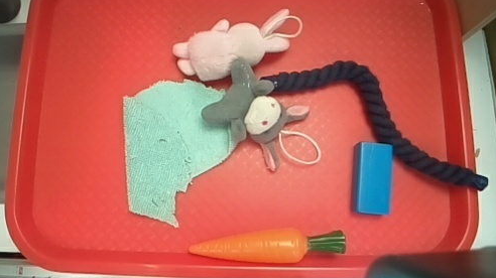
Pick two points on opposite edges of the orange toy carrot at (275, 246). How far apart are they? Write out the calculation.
Physical size ≈ 12.6 cm
Opposite edges: (191, 246), (345, 246)
Size in the image = 345 - 191 = 154 px
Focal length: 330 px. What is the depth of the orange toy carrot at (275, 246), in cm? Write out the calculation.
Depth = focal length × physical size / size in the image = 330 × 12.6 / 154 = 27.0 cm
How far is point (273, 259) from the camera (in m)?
0.27
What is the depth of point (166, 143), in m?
0.29
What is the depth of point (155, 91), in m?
0.30
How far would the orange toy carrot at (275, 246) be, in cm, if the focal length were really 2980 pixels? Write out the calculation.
Depth = focal length × physical size / size in the image = 2980 × 12.6 / 154 = 243.8 cm
